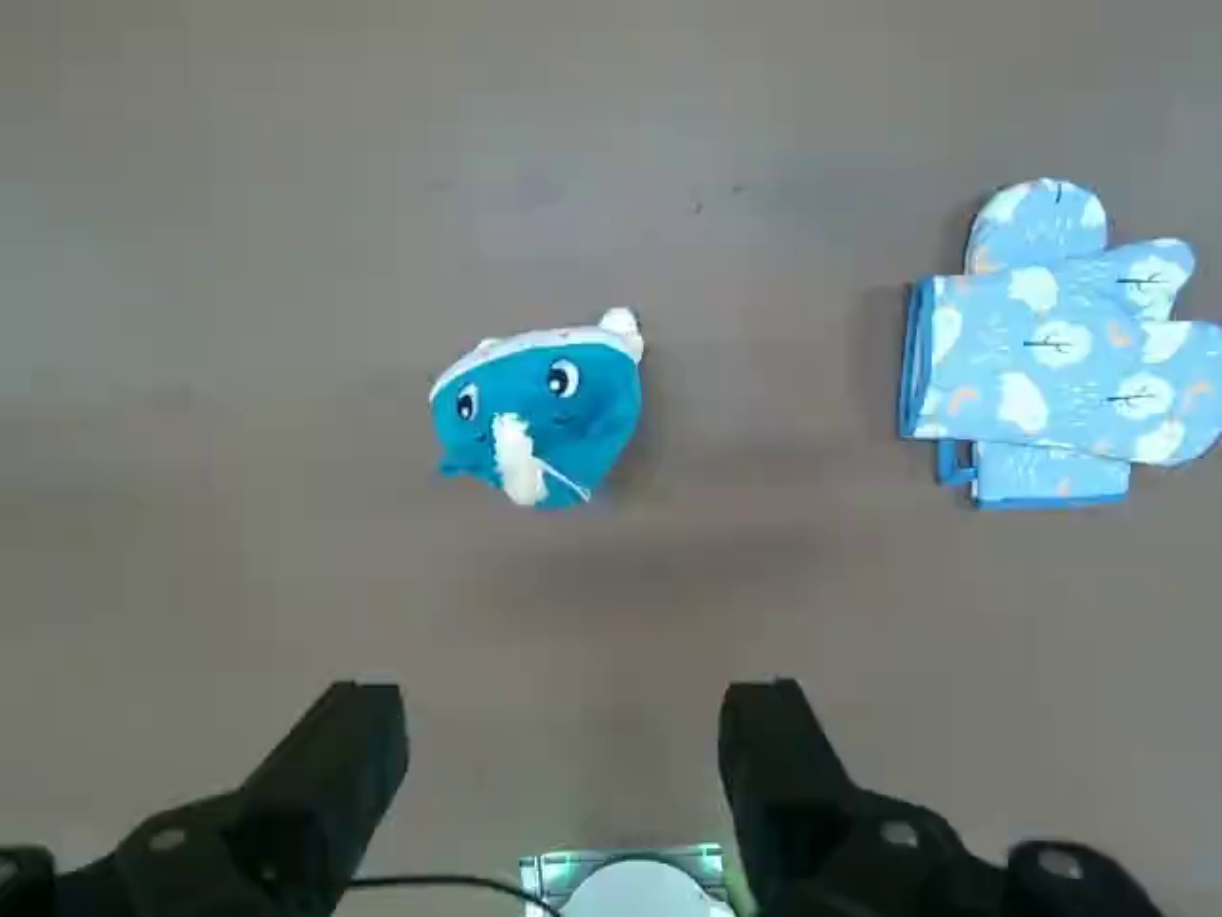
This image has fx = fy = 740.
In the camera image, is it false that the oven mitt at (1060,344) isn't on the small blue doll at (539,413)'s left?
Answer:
No
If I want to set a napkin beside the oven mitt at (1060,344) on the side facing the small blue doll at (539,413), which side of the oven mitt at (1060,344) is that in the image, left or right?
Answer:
Left
